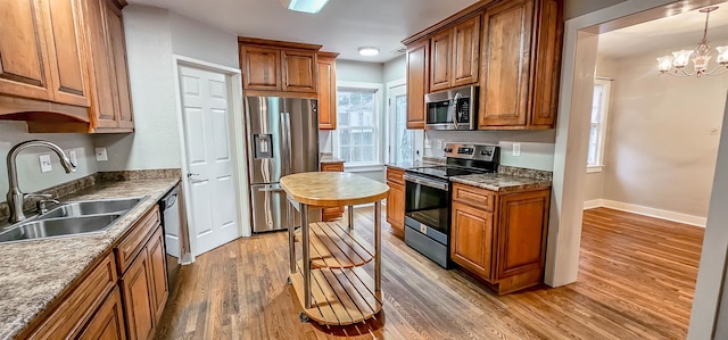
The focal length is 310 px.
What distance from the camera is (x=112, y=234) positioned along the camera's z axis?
4.38 ft

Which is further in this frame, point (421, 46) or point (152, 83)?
point (421, 46)

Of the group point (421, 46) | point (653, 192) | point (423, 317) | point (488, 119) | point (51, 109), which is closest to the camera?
point (51, 109)

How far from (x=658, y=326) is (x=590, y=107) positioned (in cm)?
159

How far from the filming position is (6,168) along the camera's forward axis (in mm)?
1622

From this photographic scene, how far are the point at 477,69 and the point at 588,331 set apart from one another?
2.16 metres

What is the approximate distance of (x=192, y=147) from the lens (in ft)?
10.2

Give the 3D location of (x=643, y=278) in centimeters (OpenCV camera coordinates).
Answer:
(246, 95, 270)

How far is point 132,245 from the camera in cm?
156

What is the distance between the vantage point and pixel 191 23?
2990mm

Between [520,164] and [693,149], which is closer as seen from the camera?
[520,164]

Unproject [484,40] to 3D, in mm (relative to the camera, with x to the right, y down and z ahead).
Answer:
(1057, -1142, 2705)

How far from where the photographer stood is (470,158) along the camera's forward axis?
10.6ft

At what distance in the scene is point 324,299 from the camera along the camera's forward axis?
2.24 metres

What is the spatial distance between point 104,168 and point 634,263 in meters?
5.05

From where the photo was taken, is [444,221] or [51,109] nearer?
[51,109]

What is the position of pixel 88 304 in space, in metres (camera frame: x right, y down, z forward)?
(-0.99, 0.48, 1.10)

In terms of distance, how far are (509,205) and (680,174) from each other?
3.72 meters

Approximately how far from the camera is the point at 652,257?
123 inches

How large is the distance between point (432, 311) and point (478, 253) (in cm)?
61

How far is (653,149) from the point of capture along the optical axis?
4438 mm

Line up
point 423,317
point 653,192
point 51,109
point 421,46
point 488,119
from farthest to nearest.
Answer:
point 653,192, point 421,46, point 488,119, point 423,317, point 51,109

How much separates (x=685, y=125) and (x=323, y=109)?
4914mm
